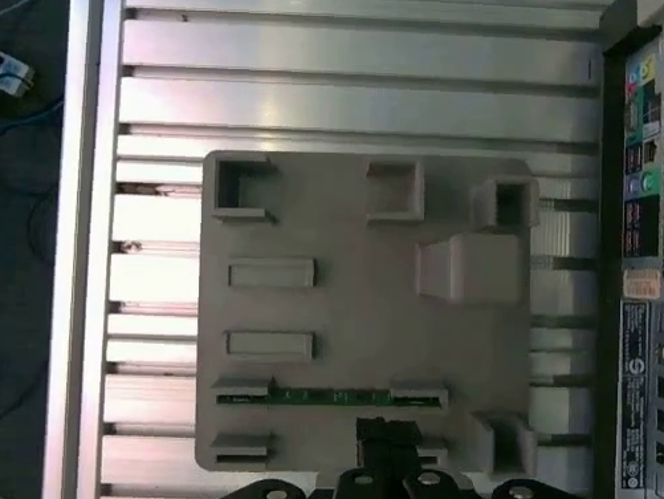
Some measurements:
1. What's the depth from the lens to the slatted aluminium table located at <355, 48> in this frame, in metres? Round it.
It's about 0.35 m away.
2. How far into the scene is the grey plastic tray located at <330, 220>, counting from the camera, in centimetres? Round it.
34 cm, roughly.
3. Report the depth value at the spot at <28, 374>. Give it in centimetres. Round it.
That's 118 cm.
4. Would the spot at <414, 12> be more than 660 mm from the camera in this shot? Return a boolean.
False
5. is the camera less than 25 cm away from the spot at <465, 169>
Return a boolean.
False
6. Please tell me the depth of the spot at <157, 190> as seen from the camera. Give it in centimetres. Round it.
Around 36 cm.
